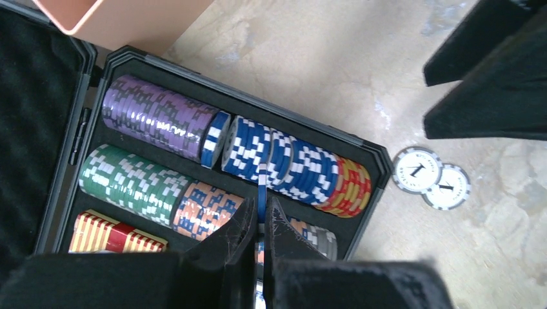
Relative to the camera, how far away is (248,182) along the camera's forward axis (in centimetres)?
19.1

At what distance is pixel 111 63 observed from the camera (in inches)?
7.33

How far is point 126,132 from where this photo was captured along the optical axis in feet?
0.60

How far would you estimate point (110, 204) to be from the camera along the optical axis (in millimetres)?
200

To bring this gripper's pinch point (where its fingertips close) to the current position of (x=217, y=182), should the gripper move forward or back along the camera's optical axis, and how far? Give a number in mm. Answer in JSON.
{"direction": "forward", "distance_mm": 44}

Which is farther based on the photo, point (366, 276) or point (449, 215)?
point (449, 215)

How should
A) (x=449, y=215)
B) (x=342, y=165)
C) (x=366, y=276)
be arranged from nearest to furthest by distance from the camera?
(x=366, y=276) < (x=342, y=165) < (x=449, y=215)

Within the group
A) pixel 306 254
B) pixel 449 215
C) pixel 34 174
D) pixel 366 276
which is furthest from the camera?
pixel 449 215

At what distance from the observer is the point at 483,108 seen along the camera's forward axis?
0.11m

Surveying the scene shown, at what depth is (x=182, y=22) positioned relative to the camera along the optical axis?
0.22 meters

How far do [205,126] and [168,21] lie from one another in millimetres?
94

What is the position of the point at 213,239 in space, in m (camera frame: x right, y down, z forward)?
(-0.020, 0.026, 0.088)

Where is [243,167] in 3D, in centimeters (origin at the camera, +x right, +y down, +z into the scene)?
(-2.2, 0.6, 17.7)

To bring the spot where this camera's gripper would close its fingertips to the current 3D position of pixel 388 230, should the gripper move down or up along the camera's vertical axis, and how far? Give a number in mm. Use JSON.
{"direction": "down", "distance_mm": 40}

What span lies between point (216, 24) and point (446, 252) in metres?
0.28

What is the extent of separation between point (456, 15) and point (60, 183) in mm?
326

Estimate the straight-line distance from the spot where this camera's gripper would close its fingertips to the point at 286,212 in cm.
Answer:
4.8

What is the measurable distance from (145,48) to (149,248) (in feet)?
0.49

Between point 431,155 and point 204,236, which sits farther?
point 431,155

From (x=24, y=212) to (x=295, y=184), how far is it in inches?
8.06

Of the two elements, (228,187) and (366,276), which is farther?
(228,187)

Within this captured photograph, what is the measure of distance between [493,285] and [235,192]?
0.24 m

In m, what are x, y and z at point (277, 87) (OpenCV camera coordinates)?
(0.000, -0.058, 0.233)

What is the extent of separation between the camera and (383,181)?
185 mm

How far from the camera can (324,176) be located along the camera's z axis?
177 mm

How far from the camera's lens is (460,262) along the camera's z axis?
0.24 m

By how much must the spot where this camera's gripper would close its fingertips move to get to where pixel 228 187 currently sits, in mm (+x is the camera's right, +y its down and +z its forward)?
(-26, -4, 43)
